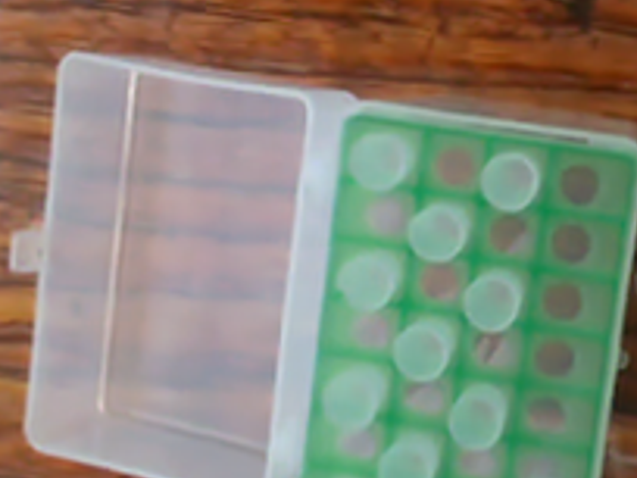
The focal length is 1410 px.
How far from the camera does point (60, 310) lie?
473 millimetres

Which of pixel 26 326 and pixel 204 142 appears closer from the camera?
pixel 204 142

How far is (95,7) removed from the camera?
55.5 centimetres

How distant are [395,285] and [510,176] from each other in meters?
0.045

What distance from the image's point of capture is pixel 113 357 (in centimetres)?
50.7

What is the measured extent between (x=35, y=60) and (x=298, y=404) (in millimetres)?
213

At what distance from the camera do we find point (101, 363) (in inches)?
19.69

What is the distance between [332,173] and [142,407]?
156 mm

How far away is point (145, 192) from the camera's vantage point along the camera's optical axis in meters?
0.511

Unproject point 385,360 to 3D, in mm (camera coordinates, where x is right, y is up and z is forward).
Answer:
(19, -34, 403)

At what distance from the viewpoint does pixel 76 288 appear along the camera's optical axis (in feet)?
1.568

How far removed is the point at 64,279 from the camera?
0.471 metres

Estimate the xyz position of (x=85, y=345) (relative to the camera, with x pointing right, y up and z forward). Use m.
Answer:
(-0.075, -0.035, 0.489)

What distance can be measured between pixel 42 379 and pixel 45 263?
38 millimetres

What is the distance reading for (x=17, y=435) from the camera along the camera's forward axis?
591mm

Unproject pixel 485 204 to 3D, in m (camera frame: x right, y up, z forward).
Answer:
(0.046, 0.009, 0.390)

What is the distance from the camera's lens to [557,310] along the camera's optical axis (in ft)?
1.284

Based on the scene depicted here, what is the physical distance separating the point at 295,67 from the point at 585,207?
18.2cm

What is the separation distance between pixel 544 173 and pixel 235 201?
6.52 inches
